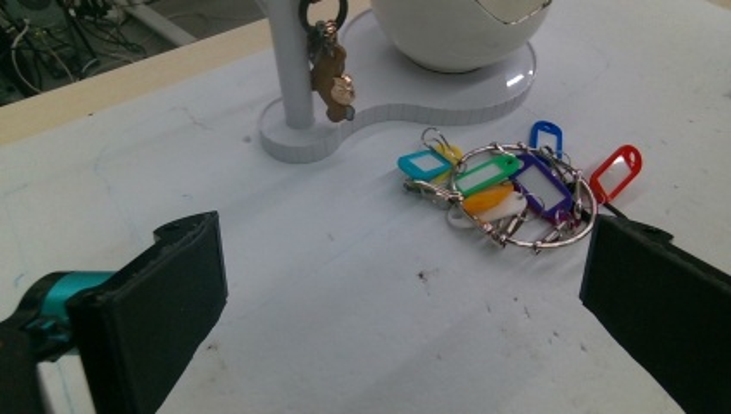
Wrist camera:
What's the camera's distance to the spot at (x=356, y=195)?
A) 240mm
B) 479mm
A) 240mm
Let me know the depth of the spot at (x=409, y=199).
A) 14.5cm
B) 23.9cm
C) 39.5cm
B) 23.9cm
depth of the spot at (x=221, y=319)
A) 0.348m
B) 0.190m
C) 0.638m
B) 0.190m
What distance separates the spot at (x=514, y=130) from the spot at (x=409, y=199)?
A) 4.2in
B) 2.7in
A) 4.2in
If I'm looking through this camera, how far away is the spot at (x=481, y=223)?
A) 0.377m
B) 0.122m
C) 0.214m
C) 0.214m
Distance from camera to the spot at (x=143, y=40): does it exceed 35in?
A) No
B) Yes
B) Yes
